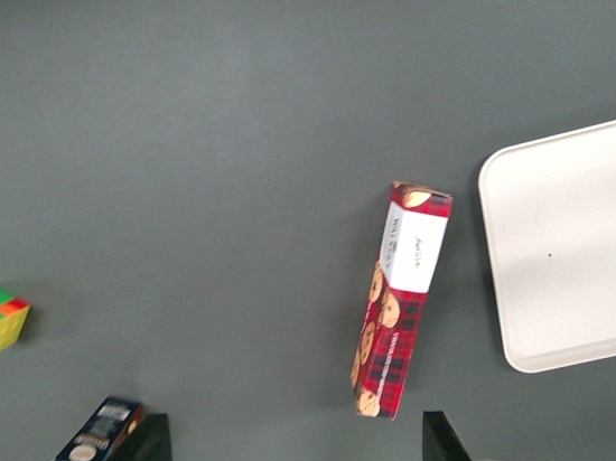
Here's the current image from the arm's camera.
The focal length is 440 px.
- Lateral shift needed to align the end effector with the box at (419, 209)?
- 0.098 metres to the right.
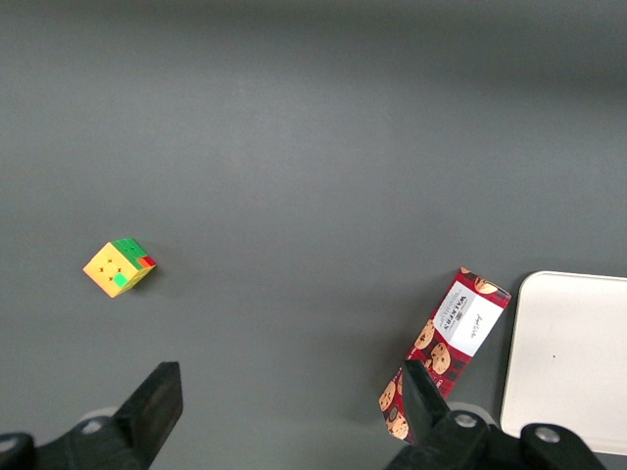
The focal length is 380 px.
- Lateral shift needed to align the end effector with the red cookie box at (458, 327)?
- 0.191 metres to the right.
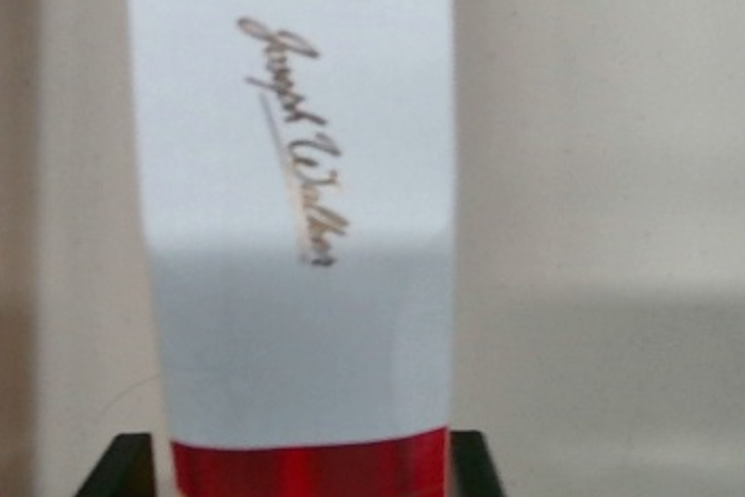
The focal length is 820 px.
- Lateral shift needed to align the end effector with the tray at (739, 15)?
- 0.098 metres to the right.
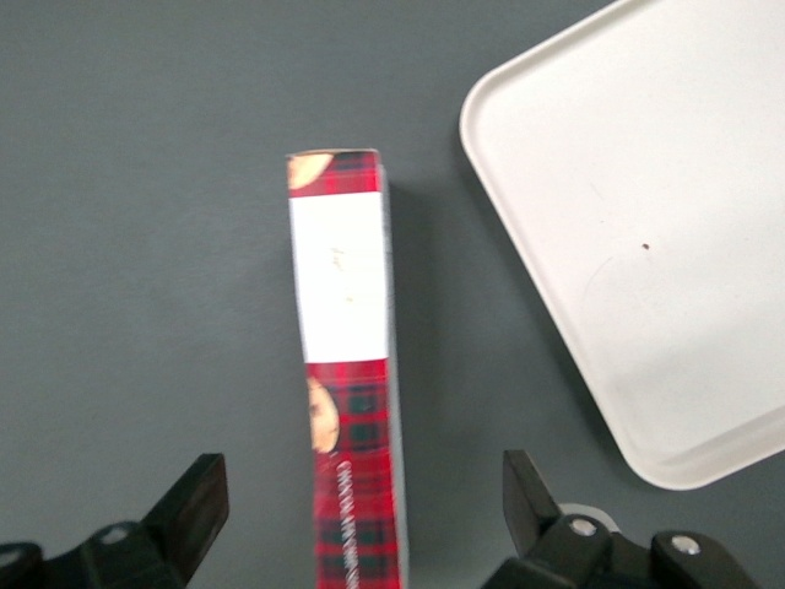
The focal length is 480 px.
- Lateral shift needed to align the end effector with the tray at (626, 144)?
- 0.146 metres to the right.
